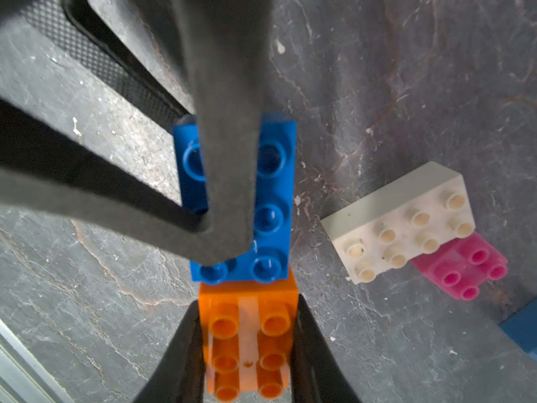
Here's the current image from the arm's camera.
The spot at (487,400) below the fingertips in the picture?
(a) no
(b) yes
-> b
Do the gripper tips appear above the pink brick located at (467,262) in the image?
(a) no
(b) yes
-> a
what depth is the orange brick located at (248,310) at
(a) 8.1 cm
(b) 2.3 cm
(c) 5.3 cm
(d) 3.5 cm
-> a
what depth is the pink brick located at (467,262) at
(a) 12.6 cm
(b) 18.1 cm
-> a
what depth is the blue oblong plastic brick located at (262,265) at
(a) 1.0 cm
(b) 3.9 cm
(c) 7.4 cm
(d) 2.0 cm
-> c
